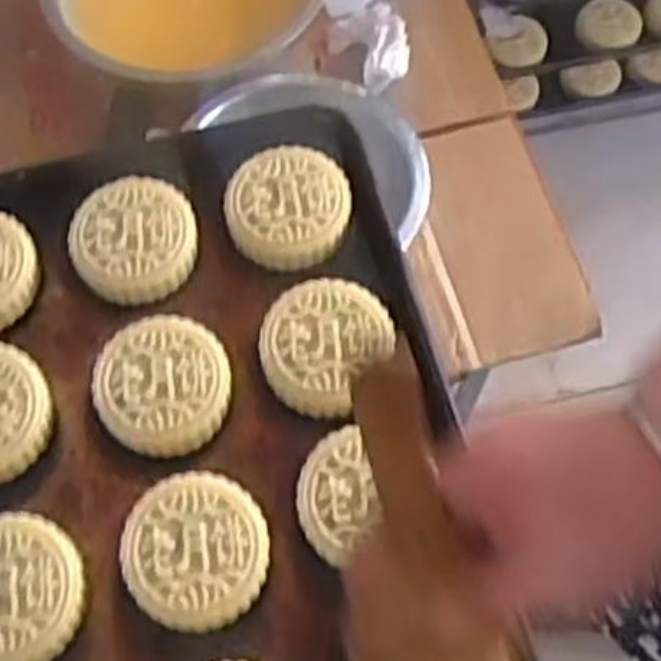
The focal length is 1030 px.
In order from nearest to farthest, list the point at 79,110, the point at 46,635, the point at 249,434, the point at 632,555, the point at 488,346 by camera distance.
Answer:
the point at 632,555 < the point at 46,635 < the point at 249,434 < the point at 488,346 < the point at 79,110

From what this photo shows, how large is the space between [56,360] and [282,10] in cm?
41.7

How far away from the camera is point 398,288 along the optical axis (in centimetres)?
57.8

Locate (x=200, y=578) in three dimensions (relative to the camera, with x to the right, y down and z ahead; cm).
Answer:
(-6.3, 11.9, 51.5)

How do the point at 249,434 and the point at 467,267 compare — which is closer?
the point at 249,434

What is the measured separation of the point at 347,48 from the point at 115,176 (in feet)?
1.014

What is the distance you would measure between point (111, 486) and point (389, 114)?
1.165 feet

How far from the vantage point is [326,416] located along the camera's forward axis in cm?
57.2

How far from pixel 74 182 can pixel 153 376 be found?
0.141 meters

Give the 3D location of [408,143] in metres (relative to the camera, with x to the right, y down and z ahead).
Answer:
(0.057, -0.139, 0.755)

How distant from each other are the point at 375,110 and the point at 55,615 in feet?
1.388

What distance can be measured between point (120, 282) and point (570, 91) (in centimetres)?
83.3

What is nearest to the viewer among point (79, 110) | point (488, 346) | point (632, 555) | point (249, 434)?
point (632, 555)

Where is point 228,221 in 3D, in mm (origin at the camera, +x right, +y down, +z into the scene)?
(-60, -64, 596)

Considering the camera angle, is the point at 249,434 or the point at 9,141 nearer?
the point at 249,434

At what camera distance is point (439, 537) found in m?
0.408

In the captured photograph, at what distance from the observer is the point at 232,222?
0.595 meters

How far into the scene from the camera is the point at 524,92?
1.226 meters

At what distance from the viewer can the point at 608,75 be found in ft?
4.068

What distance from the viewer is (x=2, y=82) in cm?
81.2

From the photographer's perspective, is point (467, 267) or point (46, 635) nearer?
point (46, 635)

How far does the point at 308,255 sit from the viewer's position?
590 mm

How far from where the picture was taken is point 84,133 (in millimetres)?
839
